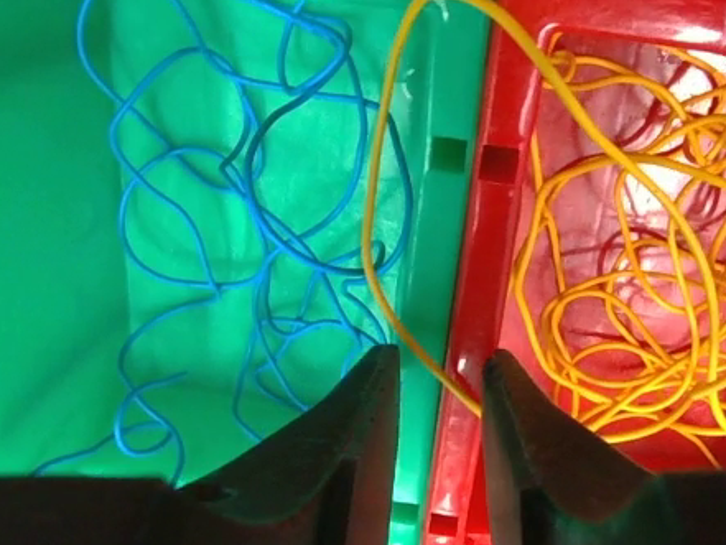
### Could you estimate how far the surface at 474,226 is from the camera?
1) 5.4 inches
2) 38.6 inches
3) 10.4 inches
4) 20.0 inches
1

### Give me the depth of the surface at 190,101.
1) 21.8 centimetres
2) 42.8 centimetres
1

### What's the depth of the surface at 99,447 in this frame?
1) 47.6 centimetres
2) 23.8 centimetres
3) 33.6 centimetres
2

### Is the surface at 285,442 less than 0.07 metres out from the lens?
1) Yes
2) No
2

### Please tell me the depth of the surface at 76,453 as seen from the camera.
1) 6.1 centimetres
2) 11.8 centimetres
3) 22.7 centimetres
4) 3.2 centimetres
3

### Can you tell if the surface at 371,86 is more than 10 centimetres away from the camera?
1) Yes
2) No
1

